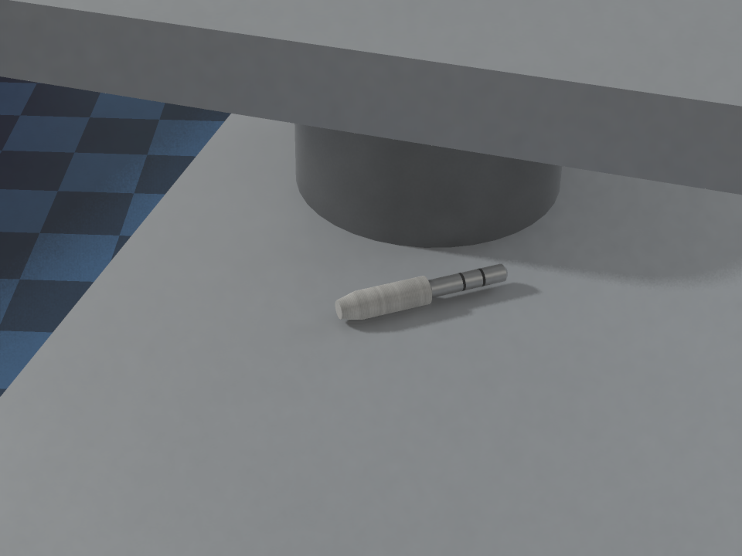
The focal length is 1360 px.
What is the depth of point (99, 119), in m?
0.600
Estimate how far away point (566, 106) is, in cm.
20.8
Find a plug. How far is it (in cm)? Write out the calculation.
Pixel: (413, 293)
Edge pixels: (335, 310), (507, 271)
Apparent span = sqrt((507 - 335)^2 + (310 - 271)^2) = 176 px
Physical span: about 6.3 cm
Distance from the camera = focal length * physical span / apparent span = 1360 * 6.3 / 176 = 48.7 cm
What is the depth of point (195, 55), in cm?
22.2
